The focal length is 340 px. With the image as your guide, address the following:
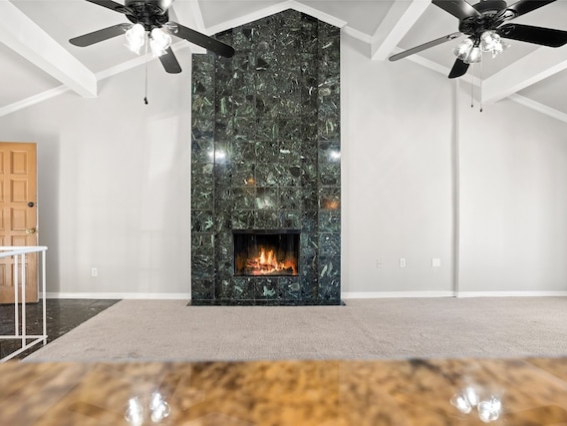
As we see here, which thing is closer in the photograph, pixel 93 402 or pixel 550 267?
pixel 93 402

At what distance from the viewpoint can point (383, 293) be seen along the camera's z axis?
469 cm

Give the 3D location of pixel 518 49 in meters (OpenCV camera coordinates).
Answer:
(2.70, -1.87, 3.94)

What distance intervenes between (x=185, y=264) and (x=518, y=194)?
15.4ft

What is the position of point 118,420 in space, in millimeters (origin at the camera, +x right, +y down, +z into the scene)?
(-189, 236, 389)

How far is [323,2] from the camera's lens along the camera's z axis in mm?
4316

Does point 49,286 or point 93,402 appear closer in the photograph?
point 93,402

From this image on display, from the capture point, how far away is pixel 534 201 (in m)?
4.82

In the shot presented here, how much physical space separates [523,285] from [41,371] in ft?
18.8

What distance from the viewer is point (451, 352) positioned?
9.31 feet

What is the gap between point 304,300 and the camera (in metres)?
4.47

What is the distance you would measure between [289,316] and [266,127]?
2.43 m

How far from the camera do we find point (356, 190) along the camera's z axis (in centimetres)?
469

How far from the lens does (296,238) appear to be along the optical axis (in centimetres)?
464

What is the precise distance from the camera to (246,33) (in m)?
4.59

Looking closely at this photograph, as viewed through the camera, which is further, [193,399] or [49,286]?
[49,286]

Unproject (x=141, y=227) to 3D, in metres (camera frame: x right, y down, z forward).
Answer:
(-1.90, 0.20, 4.57)

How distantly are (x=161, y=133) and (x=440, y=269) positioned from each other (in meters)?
4.24

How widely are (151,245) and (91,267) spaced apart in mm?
862

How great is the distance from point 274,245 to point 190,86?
2.43m

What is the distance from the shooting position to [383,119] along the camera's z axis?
15.5 feet
